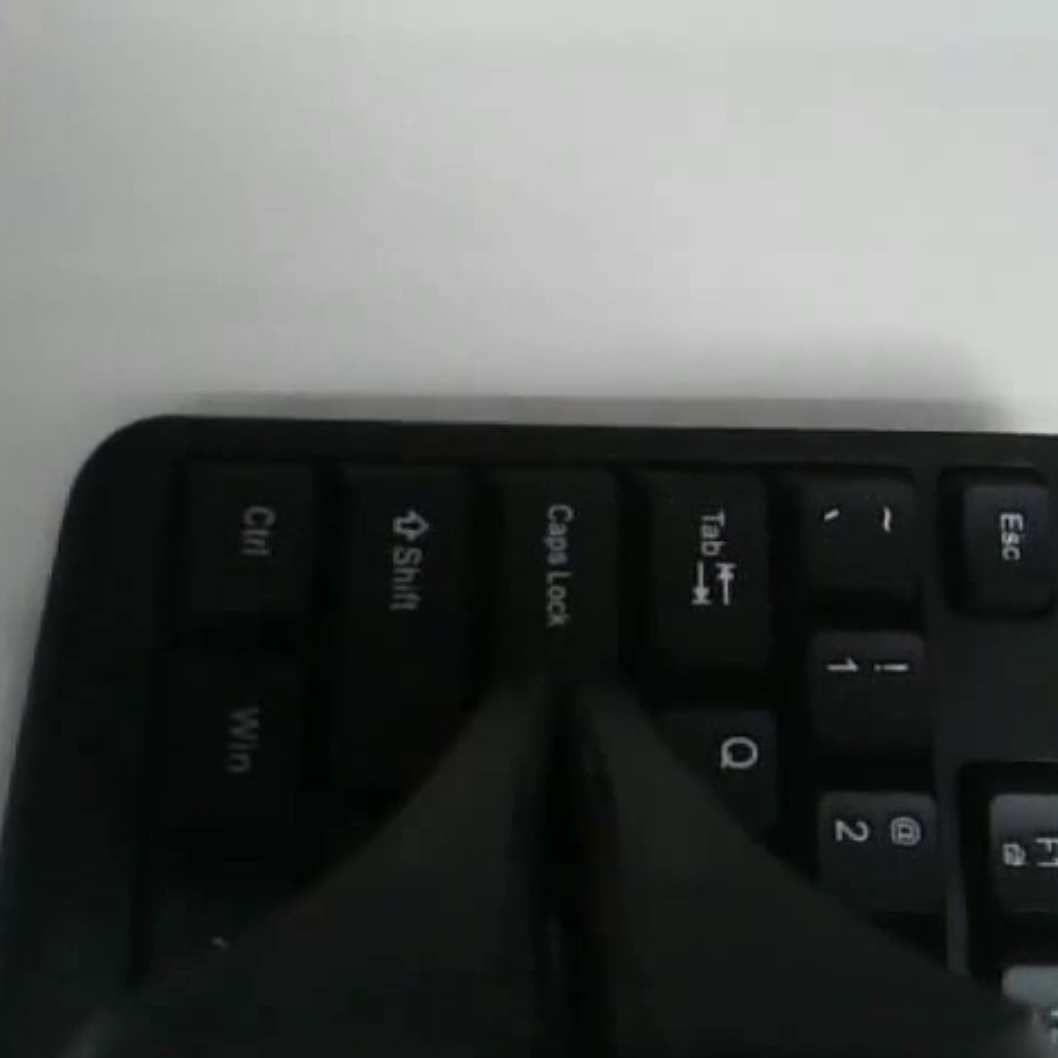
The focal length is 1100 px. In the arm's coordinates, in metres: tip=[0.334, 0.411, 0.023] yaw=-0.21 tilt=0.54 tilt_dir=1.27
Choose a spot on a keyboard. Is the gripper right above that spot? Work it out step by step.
Keyboard: pixel (569, 585)
Spot straight below the gripper: (537, 780)
Error right in the image ≈ 0.003 m
Error up in the image ≈ 0.025 m
Image right, in the arm's axes = (cos(yaw), sin(yaw)) = (cos(-0.21), sin(-0.21)) = (0.978, -0.208)
Image up, in the arm's axes = (-sin(yaw), cos(yaw)) = (0.208, 0.978)
Move = error right · image right + error up · image up = 0.003 · (0.978, -0.208) + 0.025 · (0.208, 0.978) = (0.008, 0.024) m
Target = tip + move = (0.334, 0.411) + (0.008, 0.024) = (0.342, 0.435) m
Distance to move = √(0.008² + 0.024²) = 0.025 m
Lined up (within 0.02 m)? 0.025 ≥ 0.02, so no
